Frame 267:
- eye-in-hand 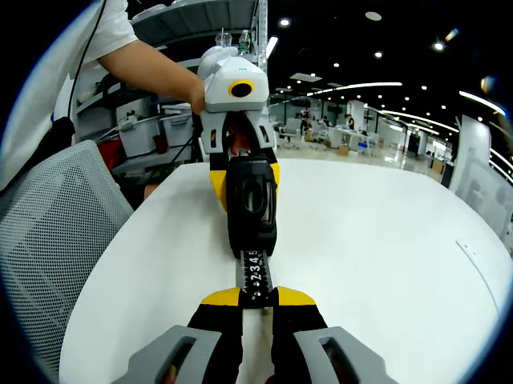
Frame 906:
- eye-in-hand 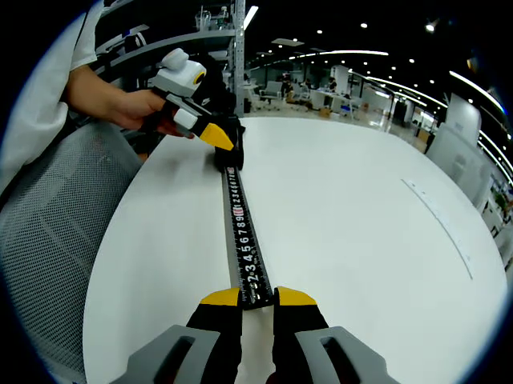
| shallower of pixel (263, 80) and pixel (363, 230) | pixel (363, 230) |
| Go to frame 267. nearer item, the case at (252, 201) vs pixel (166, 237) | case at (252, 201) |
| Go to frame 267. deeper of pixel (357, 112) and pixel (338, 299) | pixel (357, 112) |
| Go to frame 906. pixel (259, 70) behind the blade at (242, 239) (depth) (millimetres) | 3994 |
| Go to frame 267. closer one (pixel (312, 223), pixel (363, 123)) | pixel (312, 223) |
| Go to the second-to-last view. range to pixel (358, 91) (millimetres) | 4024 |
